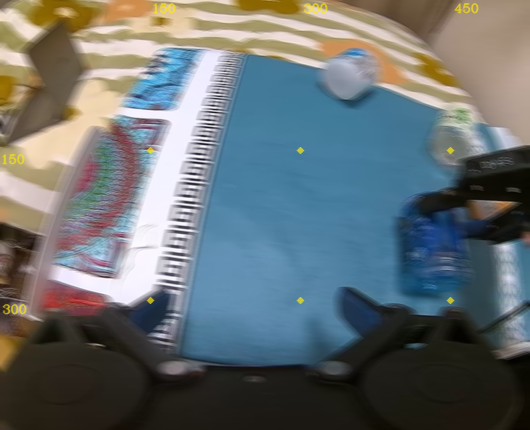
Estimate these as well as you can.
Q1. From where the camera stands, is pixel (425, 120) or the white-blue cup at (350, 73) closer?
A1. white-blue cup at (350, 73)

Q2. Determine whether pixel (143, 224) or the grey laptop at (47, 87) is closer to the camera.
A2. pixel (143, 224)

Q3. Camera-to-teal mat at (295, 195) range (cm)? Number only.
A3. 26

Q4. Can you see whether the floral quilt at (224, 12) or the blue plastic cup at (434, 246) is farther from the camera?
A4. floral quilt

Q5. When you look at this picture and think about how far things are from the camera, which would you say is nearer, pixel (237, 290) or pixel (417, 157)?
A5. pixel (237, 290)

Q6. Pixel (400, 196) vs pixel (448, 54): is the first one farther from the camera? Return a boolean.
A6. False

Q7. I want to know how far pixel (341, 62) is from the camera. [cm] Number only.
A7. 29

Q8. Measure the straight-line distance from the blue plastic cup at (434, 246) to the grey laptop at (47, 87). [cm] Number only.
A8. 70

